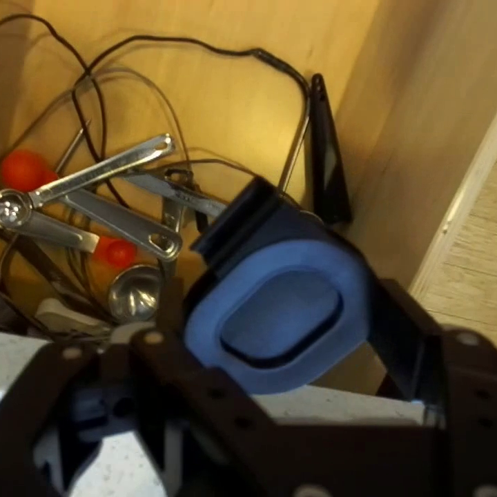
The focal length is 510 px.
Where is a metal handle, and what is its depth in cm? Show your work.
Location: (159, 147)
Opposite edges: (31, 202), (173, 140)
Size in the image = sqrt((173 - 31)^2 + (202 - 140)^2) = 155 px
True size: about 8.9 cm
Distance = focal length * true size / size in the image = 510 * 8.9 / 155 = 29.3 cm
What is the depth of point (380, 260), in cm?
29.9
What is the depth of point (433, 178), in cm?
27.0
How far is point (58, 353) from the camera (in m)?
0.113
